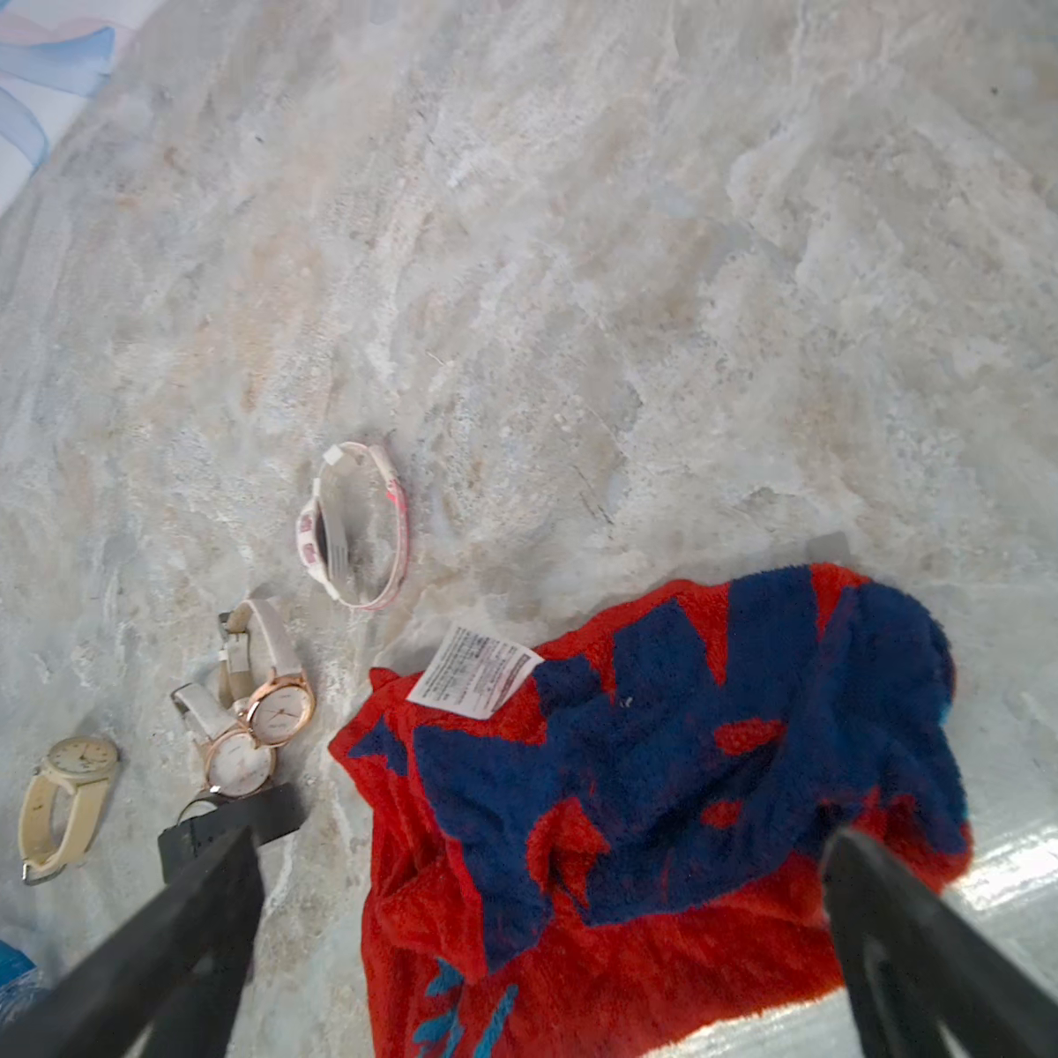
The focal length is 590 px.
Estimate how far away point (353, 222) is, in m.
0.305
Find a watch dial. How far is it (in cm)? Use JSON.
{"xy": [286, 707], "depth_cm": 27.6}
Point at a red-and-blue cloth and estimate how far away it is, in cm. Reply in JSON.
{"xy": [603, 831], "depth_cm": 20.0}
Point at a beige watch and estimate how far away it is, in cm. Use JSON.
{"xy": [79, 765], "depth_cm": 31.1}
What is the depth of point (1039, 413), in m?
0.188
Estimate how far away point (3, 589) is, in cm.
38.7
